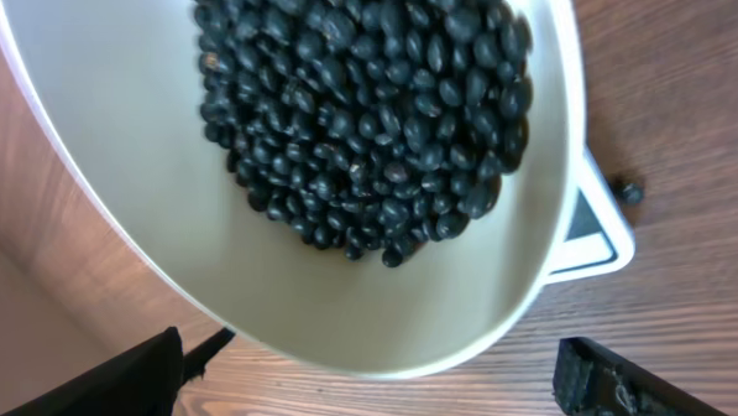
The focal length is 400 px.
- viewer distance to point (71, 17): 14.8 cm
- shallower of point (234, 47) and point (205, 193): point (234, 47)
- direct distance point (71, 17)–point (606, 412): 20.5 cm
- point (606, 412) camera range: 7.9 cm
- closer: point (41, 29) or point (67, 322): point (41, 29)
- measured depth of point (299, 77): 13.8 cm
